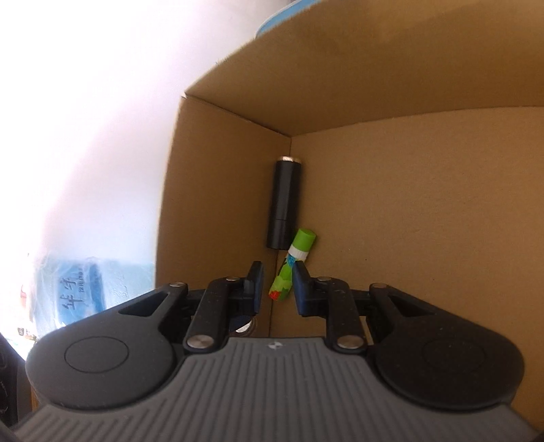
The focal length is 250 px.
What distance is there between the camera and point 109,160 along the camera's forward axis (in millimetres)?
619

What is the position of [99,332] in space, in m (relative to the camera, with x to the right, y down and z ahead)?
(-0.047, 0.034, 0.050)

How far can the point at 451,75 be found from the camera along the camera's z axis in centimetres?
10.1

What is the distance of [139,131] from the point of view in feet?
2.203

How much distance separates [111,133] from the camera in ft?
2.004

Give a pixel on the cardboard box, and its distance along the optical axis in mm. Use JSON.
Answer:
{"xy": [408, 211], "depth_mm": 158}

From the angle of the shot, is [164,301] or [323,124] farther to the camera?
[323,124]

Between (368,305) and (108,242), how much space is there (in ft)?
2.527

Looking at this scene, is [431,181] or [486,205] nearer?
[486,205]

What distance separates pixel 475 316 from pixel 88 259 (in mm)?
676

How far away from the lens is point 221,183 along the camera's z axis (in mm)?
195

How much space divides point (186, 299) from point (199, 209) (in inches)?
4.16

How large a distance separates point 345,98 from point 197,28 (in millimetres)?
885

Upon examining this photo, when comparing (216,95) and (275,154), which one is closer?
(216,95)

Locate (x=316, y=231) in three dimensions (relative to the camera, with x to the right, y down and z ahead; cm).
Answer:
(3.5, 1.9, 21.1)

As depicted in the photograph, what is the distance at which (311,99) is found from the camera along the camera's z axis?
6.51 inches

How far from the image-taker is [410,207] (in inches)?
6.18

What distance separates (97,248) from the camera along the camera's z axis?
2.019 ft
